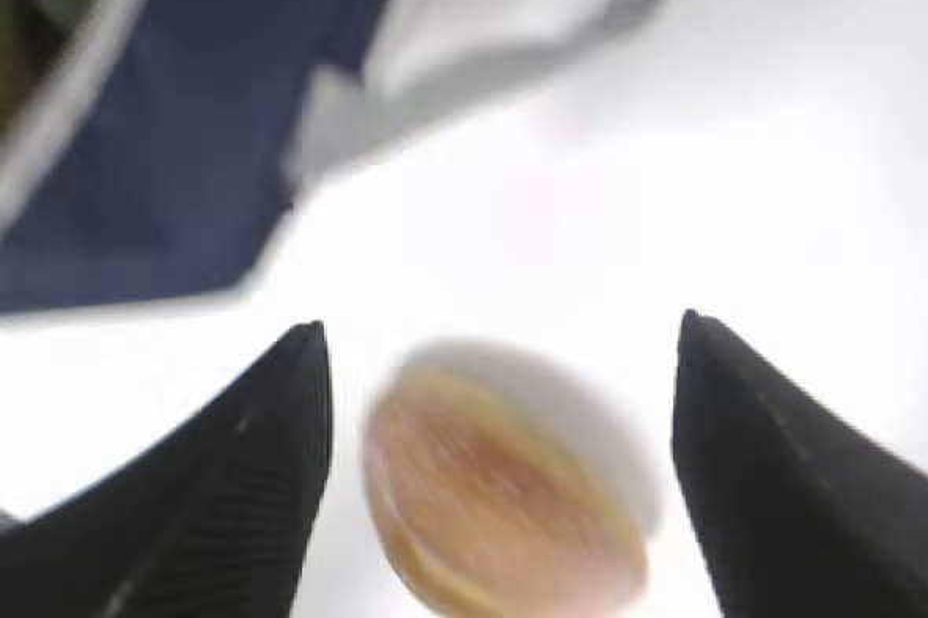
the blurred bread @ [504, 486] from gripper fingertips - 150 millimeters.
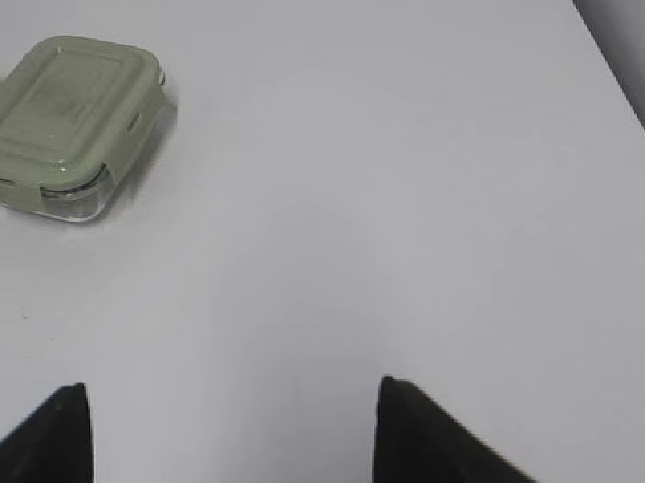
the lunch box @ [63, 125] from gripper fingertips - 343 millimeters.
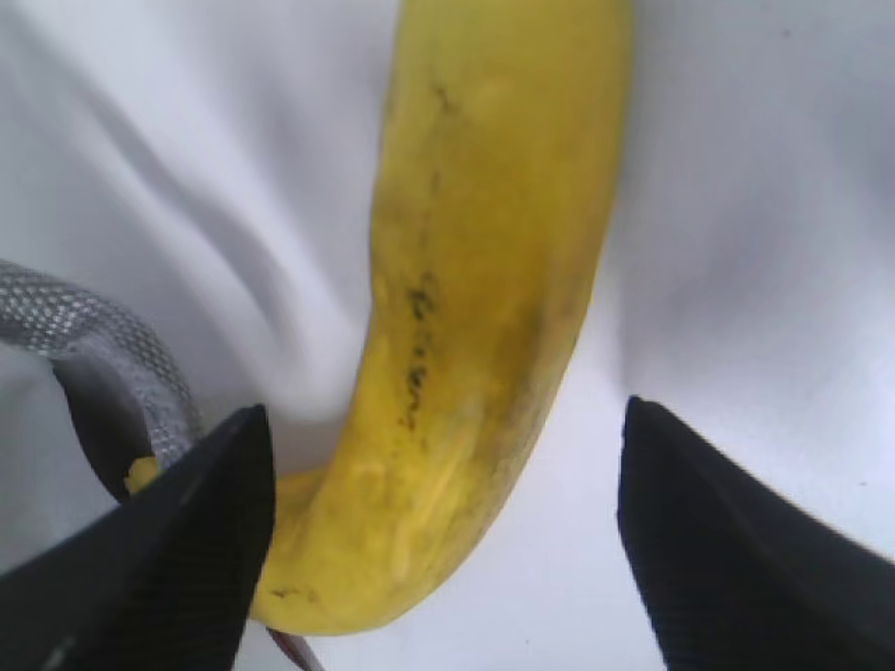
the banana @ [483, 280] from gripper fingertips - 35 millimeters.
